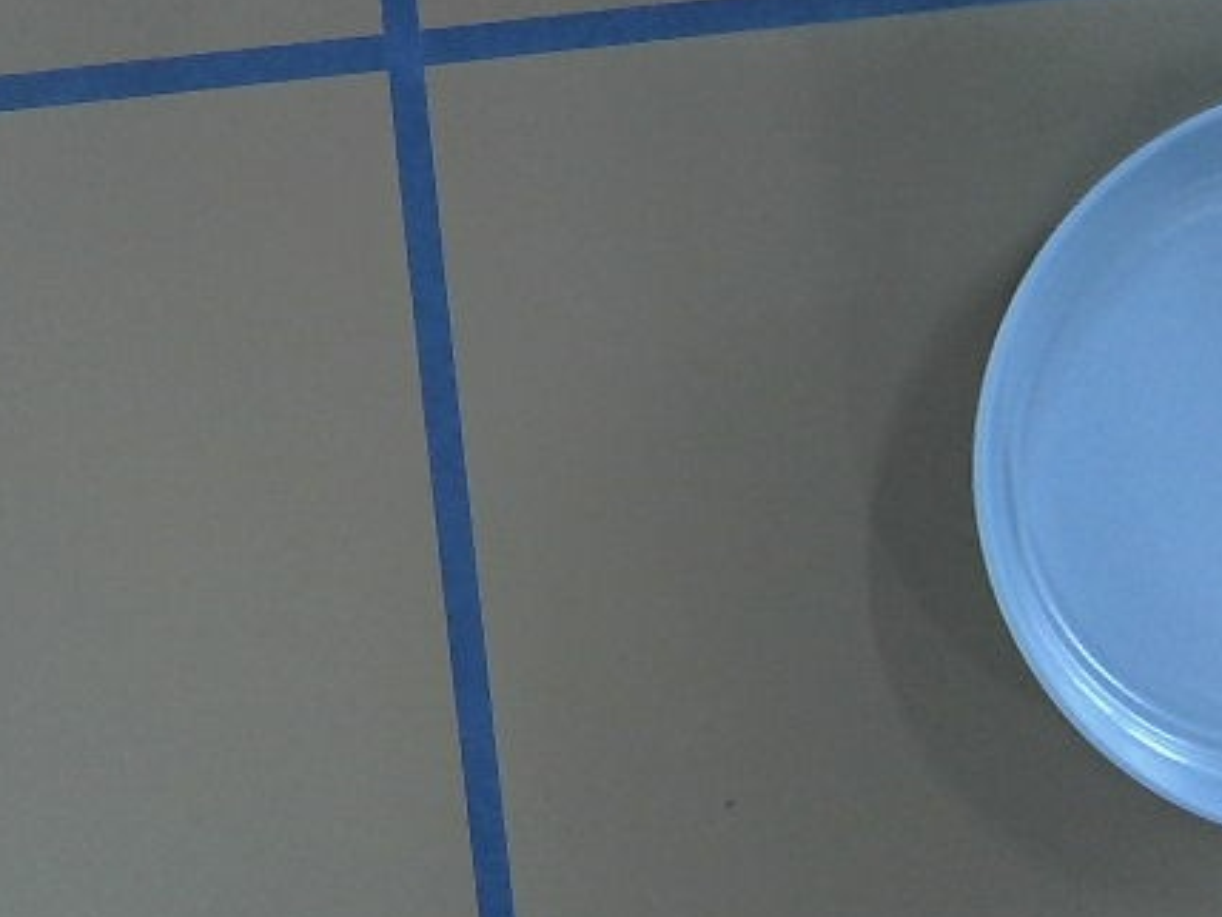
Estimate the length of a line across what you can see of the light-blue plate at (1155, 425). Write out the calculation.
Physical size: about 17.3 cm
Opposite edges: (1155, 140), (1155, 790)
Apparent size = 790 - 140 = 650 px
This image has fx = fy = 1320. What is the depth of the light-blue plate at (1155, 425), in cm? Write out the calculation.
Depth = focal length * physical size / apparent size = 1320 * 17.3 / 650 = 35.1 cm
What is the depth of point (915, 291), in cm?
36.9
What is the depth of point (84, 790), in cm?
37.1
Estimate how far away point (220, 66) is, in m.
0.365
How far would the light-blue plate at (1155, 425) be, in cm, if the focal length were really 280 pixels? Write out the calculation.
Depth = focal length * physical size / apparent size = 280 * 17.3 / 650 = 7.5 cm
